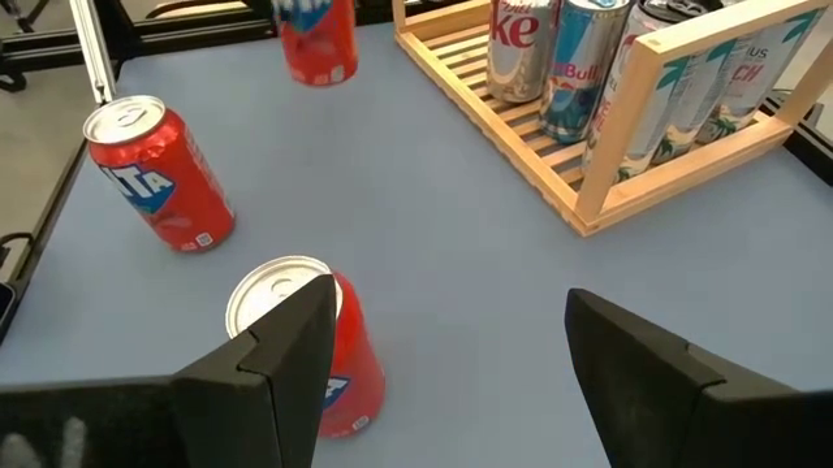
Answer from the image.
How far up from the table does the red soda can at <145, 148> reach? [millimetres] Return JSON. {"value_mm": 121}
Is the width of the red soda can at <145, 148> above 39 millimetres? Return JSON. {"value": true}
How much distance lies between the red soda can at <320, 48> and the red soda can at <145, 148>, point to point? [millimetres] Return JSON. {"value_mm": 154}
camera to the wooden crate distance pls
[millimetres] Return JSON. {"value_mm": 573}
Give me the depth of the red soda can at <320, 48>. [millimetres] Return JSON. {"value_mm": 348}
